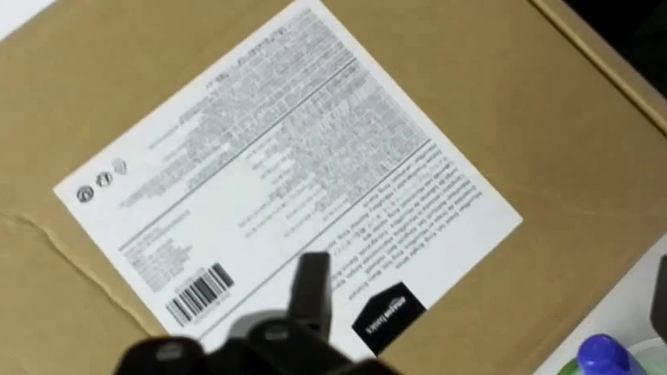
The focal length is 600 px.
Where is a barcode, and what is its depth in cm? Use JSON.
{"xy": [204, 291], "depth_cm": 24.1}
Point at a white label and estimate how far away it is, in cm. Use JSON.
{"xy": [289, 160], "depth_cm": 25.4}
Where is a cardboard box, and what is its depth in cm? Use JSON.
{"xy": [1, 312], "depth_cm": 23.7}
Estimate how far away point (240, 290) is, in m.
0.24
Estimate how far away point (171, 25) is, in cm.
26.3
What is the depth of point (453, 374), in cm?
23.6
